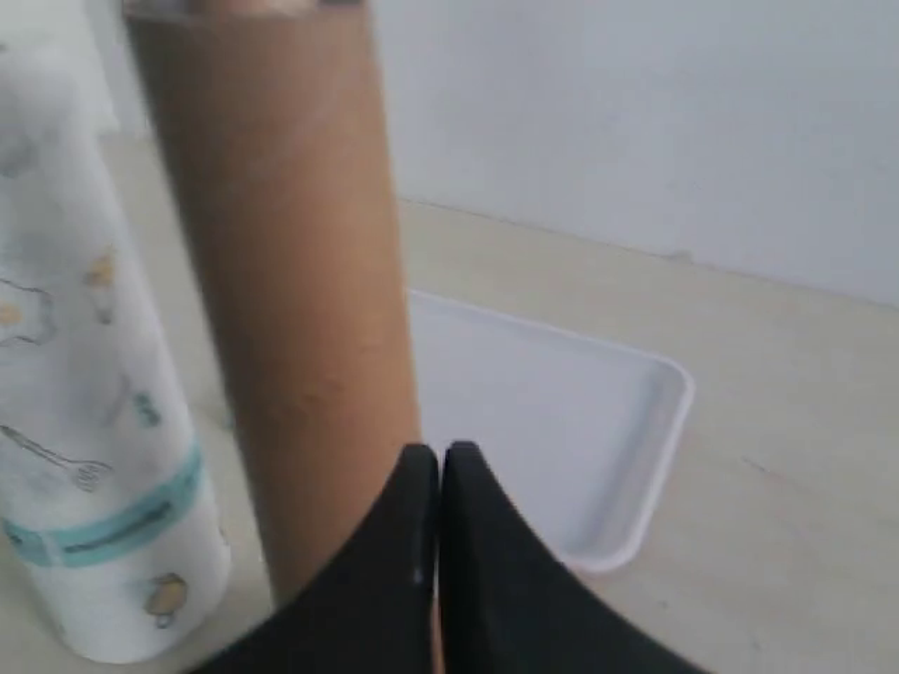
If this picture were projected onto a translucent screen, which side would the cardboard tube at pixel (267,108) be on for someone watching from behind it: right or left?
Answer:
right
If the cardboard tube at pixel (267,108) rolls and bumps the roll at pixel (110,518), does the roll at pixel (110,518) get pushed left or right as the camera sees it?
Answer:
left
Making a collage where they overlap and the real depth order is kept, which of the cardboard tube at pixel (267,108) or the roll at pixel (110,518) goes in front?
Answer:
the cardboard tube
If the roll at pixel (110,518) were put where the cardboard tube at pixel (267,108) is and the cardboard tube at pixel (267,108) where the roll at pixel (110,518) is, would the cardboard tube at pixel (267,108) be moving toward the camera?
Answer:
no
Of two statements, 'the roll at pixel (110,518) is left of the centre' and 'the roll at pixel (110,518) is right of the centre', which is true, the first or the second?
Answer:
the first
